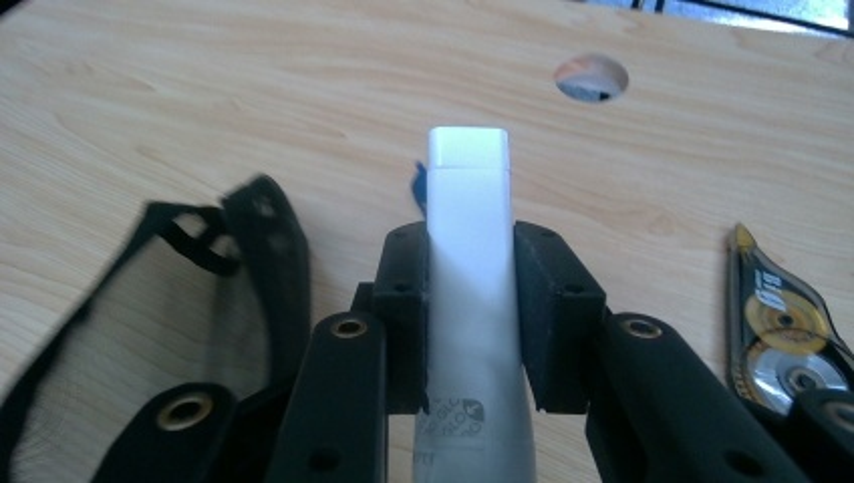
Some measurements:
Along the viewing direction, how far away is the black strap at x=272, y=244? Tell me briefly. It's about 18.9 cm away.
